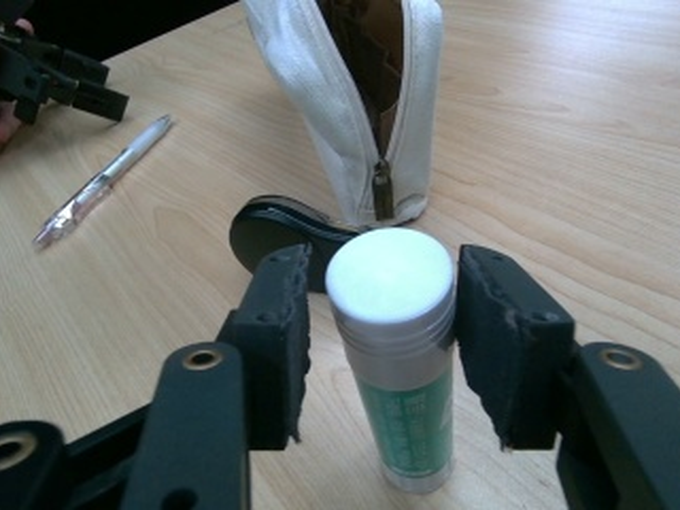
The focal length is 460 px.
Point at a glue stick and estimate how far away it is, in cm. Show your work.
Pixel: (387, 279)
Edge pixels: (349, 360), (451, 360)
Apparent size = 451 - 349 = 102 px
Physical size ≈ 2.1 cm
Depth = focal length * physical size / apparent size = 460 * 2.1 / 102 = 9.5 cm
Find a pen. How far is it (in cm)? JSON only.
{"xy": [66, 217], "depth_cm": 29.0}
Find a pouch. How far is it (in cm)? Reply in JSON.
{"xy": [351, 49], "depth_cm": 29.9}
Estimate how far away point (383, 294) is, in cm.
8.5
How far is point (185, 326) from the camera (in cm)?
22.0
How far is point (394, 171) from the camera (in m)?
0.214
